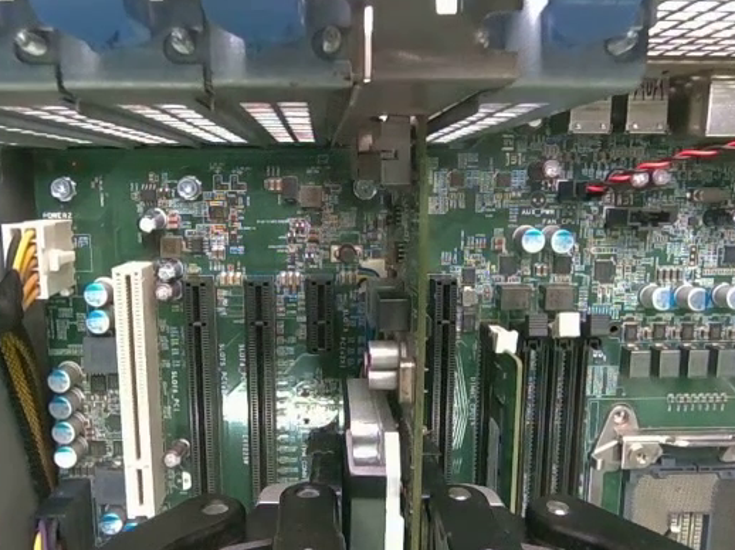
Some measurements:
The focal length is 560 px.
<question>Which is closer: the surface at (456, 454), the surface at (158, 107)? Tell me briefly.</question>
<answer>The nearer one is the surface at (158, 107).</answer>
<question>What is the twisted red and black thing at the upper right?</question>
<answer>It's a pair of twisted wires plugged into the board.</answer>
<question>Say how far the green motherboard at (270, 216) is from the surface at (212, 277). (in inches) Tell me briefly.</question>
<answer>Around 1.1 inches.</answer>
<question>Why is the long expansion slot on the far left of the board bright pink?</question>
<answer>It isn't pink; that long slot is white.</answer>
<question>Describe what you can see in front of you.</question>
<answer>I see the inside of a computer case with a green motherboard full of slots, capacitors and connectors, and black gripper parts reaching in from the bottom edge.</answer>
